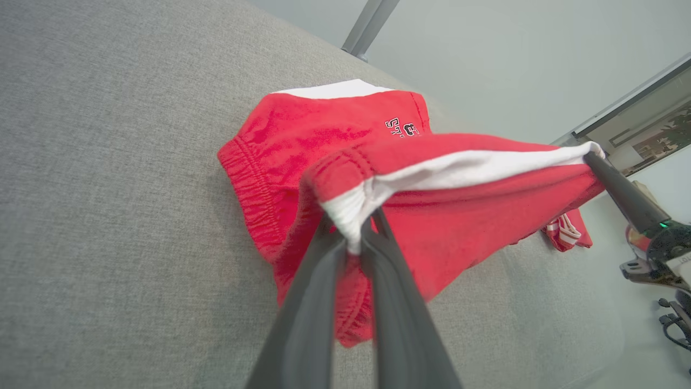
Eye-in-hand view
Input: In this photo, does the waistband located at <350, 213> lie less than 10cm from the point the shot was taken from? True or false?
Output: True.
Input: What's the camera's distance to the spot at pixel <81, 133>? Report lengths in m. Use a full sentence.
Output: Seen from the camera, the spot at pixel <81, 133> lies at a depth of 0.150m.
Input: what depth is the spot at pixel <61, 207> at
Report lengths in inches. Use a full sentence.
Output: In camera coordinates, the spot at pixel <61, 207> has a depth of 5.1in.
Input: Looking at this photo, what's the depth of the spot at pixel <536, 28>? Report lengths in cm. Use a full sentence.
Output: Measured from the camera, the spot at pixel <536, 28> is 71.5cm away.
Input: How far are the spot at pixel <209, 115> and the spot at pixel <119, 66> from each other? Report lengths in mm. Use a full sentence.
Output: The vector from the spot at pixel <209, 115> to the spot at pixel <119, 66> has a length of 70mm.
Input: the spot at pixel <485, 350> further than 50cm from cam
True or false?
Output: False.
